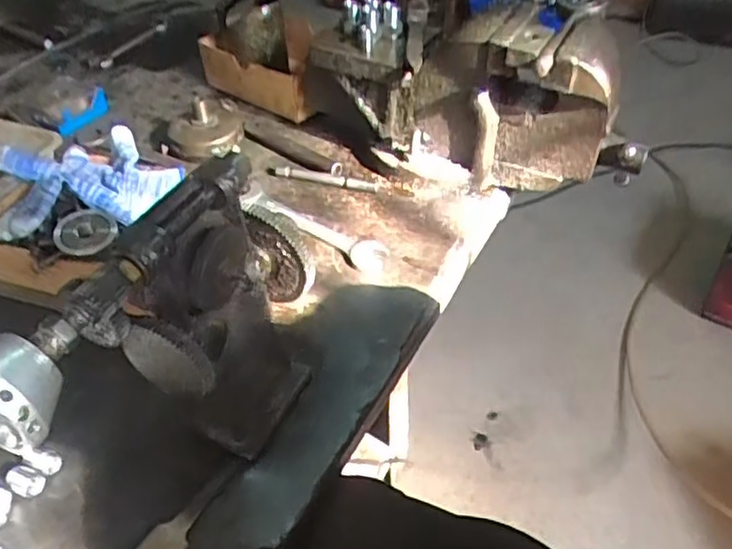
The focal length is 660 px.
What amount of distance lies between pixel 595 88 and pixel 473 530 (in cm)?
36.5

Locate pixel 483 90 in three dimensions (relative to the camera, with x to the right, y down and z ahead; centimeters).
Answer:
(10.4, -16.3, 58.8)

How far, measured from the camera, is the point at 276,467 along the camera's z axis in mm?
437

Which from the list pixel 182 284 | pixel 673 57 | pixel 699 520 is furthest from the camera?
pixel 673 57

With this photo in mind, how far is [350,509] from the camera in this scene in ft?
1.530

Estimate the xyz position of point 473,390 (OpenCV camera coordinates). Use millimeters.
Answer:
(189, 202, 1159)

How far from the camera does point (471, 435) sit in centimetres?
114.7

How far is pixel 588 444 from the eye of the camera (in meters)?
1.127

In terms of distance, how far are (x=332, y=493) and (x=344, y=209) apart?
276 mm

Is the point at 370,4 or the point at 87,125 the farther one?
the point at 87,125

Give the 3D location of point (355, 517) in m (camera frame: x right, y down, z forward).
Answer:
(-0.007, 0.170, 0.464)

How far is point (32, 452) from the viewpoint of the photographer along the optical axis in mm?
428

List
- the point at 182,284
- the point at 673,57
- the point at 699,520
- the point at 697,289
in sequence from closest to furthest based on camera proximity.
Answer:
the point at 182,284 → the point at 699,520 → the point at 697,289 → the point at 673,57

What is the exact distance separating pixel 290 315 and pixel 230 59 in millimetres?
374

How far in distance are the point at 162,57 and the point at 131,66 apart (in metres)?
0.059

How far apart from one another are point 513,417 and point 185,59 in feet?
2.566

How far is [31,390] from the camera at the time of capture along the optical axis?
0.877 feet

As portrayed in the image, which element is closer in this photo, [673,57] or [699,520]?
[699,520]

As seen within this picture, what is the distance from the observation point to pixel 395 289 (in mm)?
563

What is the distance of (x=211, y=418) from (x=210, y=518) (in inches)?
2.52

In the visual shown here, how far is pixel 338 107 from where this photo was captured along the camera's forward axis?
26.96 inches

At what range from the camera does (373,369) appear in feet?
1.629

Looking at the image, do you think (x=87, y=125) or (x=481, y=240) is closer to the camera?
(x=481, y=240)
